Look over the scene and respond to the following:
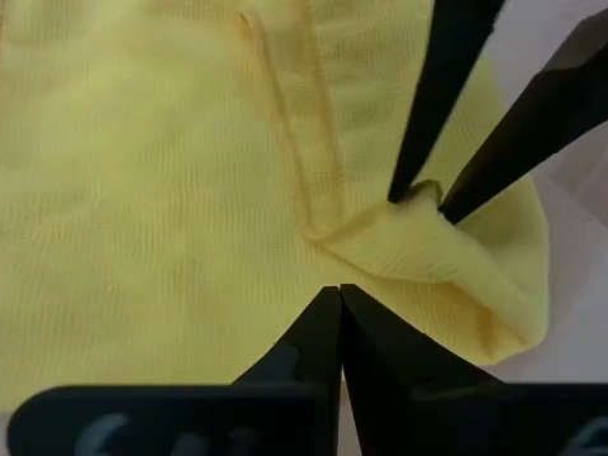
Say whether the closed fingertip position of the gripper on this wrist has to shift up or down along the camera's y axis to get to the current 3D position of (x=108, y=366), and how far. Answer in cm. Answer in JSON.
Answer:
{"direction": "down", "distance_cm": 2.3}

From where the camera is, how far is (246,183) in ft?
0.525

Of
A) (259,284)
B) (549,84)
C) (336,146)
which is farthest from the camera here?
(336,146)

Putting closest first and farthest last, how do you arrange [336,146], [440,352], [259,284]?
1. [440,352]
2. [259,284]
3. [336,146]

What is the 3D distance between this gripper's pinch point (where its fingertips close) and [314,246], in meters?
0.047

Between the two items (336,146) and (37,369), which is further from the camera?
(336,146)

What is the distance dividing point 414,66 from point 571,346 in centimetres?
13.1

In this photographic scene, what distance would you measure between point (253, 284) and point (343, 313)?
0.208 feet

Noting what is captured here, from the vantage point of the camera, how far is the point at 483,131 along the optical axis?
7.21 inches

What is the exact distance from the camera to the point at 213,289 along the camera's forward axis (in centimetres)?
14.2

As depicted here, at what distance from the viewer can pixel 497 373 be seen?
0.152 meters

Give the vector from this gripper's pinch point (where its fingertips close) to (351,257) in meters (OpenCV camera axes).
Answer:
(0.009, -0.009, 0.043)

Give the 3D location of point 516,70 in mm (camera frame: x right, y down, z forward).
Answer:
(109, -81, 211)

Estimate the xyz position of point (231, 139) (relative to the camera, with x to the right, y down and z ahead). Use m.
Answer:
(-0.030, -0.036, 0.166)

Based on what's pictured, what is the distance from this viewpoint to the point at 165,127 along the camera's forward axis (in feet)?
0.534

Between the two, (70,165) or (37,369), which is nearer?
(37,369)

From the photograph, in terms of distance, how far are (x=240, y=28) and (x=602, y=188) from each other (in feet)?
0.606

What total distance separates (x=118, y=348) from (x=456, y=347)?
0.385 feet

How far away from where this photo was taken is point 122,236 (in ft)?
0.469

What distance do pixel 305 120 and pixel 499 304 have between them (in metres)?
0.102

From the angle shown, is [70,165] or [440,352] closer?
[440,352]

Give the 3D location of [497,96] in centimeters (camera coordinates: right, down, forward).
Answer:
(9.2, -6.3, 19.7)

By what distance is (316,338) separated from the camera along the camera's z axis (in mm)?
73

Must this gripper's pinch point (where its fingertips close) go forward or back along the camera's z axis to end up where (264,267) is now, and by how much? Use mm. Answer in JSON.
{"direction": "forward", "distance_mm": 38}

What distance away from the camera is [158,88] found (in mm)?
169

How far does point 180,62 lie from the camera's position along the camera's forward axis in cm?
17.5

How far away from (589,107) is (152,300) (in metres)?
0.140
